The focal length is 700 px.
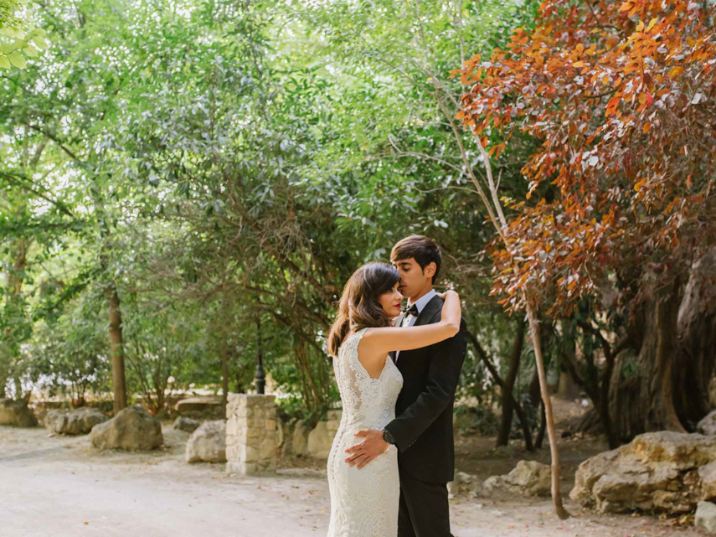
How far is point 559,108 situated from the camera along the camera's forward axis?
579 centimetres

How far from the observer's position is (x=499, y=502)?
768 centimetres

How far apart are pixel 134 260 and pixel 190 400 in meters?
7.67

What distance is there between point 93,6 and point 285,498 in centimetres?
839

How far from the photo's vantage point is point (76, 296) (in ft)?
43.4

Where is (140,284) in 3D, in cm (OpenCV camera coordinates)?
(-324, 24, 1035)

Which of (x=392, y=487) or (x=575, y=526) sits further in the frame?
(x=575, y=526)

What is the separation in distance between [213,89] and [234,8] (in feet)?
4.04

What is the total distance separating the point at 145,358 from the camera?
15200mm

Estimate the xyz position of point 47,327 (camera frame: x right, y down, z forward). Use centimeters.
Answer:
(-658, 126, 1472)

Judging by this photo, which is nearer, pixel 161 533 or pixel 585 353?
pixel 161 533

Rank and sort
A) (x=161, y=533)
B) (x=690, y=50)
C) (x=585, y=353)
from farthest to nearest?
(x=585, y=353) > (x=161, y=533) > (x=690, y=50)

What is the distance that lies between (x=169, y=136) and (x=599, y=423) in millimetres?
9281

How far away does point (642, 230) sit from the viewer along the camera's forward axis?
20.9ft

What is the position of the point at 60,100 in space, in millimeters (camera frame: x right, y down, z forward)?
(-4899, -2760, 11455)

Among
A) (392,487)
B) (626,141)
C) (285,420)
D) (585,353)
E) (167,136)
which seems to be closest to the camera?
(392,487)

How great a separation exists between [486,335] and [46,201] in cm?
854

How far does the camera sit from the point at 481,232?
8.83 m

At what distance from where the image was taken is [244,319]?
10588 millimetres

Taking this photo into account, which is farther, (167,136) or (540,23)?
(167,136)

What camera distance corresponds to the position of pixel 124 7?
11.1 meters

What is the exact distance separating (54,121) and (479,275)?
798 cm

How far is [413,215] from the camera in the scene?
854cm
